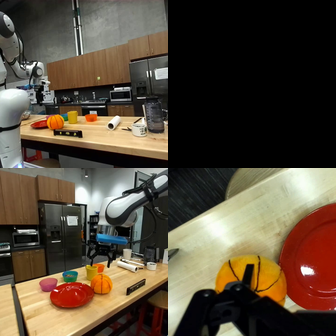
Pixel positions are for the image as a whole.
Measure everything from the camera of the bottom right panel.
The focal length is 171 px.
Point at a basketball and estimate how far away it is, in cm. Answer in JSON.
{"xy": [270, 272], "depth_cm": 29.8}
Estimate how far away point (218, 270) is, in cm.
37.3
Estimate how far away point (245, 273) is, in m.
0.14
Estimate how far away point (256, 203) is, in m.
0.34
